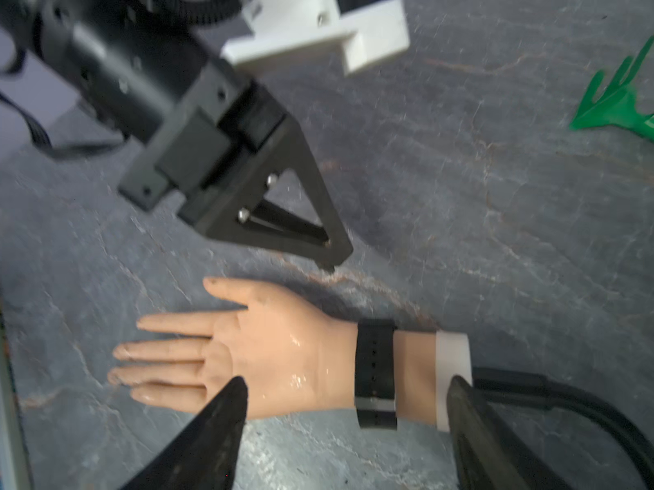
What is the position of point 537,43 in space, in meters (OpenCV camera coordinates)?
(0.224, -0.200, 0.275)

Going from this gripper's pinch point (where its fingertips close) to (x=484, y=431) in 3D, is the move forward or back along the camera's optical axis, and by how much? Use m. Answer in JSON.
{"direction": "back", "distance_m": 0.027}

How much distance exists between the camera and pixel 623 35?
0.252 meters

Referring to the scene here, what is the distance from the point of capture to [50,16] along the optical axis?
0.100m

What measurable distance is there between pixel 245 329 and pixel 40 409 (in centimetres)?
21.7

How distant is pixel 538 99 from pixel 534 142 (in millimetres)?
49

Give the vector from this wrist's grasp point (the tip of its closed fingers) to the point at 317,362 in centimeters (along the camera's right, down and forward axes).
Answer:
(-1.1, 1.9, 7.7)

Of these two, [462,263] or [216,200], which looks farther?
[462,263]

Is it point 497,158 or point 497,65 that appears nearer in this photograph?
point 497,158

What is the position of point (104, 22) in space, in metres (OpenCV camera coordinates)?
(-0.080, -0.075, 0.103)

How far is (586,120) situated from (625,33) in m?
0.125

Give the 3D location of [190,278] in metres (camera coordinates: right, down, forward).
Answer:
(-0.130, 0.030, 0.273)

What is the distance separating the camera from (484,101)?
264 millimetres

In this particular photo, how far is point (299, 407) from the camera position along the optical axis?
175 millimetres

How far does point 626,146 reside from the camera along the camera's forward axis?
8.38 inches

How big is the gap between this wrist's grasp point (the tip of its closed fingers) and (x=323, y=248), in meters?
0.074

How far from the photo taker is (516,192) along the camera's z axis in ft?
0.730

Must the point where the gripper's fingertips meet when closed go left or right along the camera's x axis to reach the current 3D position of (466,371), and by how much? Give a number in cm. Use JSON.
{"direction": "right", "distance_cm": 6.7}

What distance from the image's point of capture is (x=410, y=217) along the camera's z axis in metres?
0.239

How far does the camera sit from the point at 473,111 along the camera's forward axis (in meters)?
0.263

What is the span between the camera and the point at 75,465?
9.20 inches

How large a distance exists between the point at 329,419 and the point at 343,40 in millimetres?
213

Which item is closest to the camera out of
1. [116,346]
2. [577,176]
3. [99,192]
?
[577,176]

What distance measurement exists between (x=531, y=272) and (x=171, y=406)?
28.1cm

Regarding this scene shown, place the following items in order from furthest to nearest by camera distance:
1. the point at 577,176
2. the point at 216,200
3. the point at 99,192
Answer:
the point at 99,192 → the point at 577,176 → the point at 216,200

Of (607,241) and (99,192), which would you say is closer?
(607,241)

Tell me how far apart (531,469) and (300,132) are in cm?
12.1
